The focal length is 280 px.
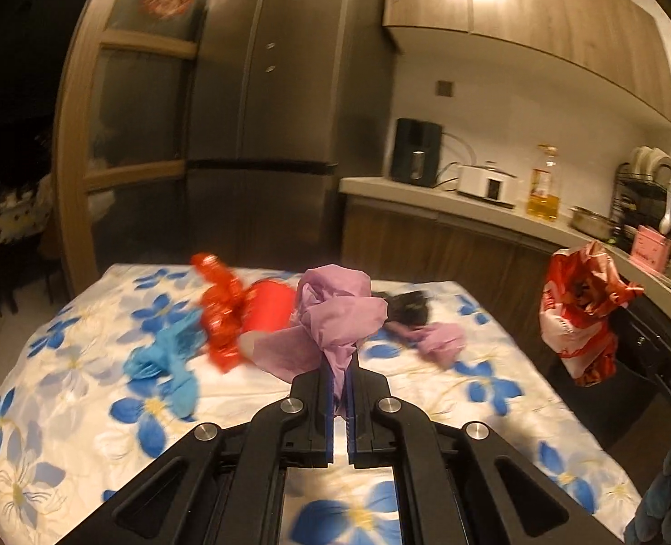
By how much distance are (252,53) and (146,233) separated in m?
0.897

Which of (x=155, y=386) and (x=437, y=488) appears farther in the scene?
(x=155, y=386)

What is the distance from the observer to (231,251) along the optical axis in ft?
3.592

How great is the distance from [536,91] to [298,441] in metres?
1.664

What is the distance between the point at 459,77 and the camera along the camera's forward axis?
3.541 feet

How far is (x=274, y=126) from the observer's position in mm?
840

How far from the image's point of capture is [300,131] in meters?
0.814

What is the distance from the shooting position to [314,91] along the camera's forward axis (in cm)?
75.0

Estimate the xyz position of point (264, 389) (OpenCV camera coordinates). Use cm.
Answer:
(-7.0, 11.4, 25.2)

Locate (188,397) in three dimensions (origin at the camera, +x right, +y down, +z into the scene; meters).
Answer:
(-0.135, 0.112, 0.211)

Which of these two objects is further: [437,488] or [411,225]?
[411,225]

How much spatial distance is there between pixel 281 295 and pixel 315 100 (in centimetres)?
72.3

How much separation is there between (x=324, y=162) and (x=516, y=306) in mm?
813

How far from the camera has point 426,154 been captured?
1.086 meters

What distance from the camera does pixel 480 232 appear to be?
2.698 ft

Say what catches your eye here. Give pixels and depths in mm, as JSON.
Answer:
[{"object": "blue glove", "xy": [169, 363], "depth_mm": 229}, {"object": "red bag", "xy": [578, 308], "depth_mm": 132}, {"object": "crumpled purple plastic bag", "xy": [337, 311], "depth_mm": 110}, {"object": "flowered table", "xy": [500, 422], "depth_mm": 226}, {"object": "red foil wrapper", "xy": [219, 308], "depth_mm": 302}]

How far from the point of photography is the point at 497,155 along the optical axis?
3.745 feet

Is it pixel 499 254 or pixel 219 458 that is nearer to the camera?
pixel 219 458
